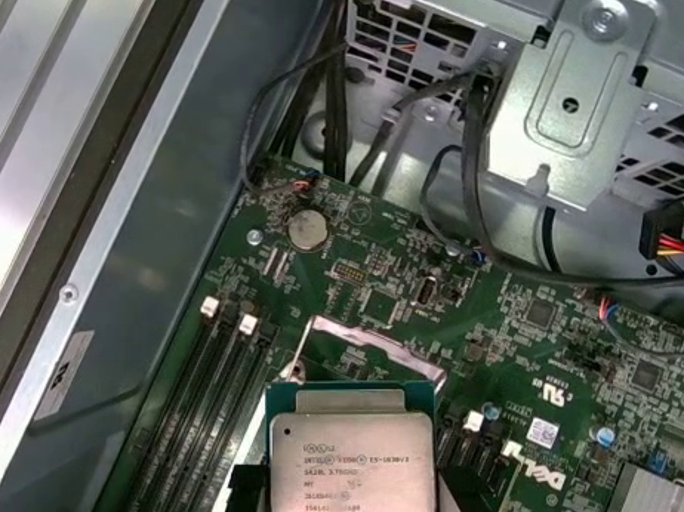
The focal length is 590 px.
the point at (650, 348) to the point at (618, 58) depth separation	7 centimetres.
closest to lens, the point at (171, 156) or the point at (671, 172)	The point at (171, 156).
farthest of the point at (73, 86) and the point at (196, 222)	The point at (73, 86).
